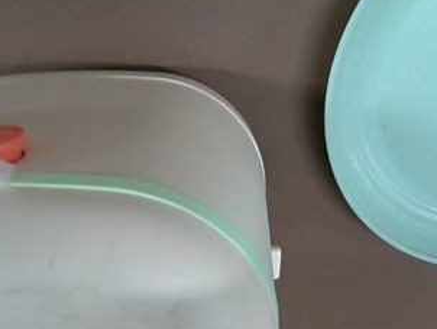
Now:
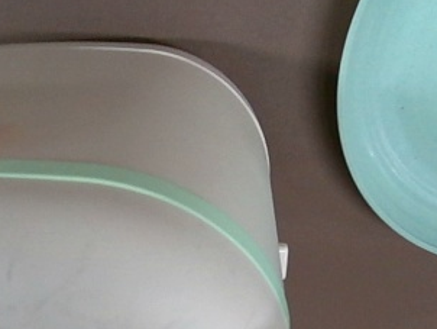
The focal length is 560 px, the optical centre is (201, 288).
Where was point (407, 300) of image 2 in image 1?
[395, 302]
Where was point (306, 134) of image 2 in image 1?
[299, 150]
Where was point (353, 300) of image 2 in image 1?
[345, 301]
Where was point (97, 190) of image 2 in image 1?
[120, 197]
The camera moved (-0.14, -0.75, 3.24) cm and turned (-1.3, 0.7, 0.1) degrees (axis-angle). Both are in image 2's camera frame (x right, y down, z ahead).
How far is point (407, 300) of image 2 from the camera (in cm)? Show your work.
Match in image 1: (395, 302)
Lens distortion: small
With the camera's turn undone = (395, 302) rotated by (1.3, -0.7, -0.1) degrees = (387, 289)
Parallax in x = 387 − 407 = -20 px
Pixels from centre = 387 − 201 = 186 px
Depth = (focal length × move right − pixels from centre × move ahead) ÷ parallax = (560 × (-0.14) − 186 × 3.24) ÷ (-20) = (-78.4 − 602.64) ÷ (-20) = -681.04 ÷ (-20) = 34.1 cm
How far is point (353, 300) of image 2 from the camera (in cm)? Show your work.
Match in image 1: (345, 301)
Lens distortion: small
With the camera's turn undone = (345, 301) rotated by (1.3, -0.7, -0.1) degrees = (338, 288)
Parallax in x = 338 − 353 = -15 px
Pixels from centre = 338 − 201 = 137 px
Depth = (focal length × move right − pixels from centre × move ahead) ÷ parallax = (560 × (-0.14) − 137 × 3.24) ÷ (-15) = (-78.4 − 443.88) ÷ (-15) = -522.28 ÷ (-15) = 34.8 cm
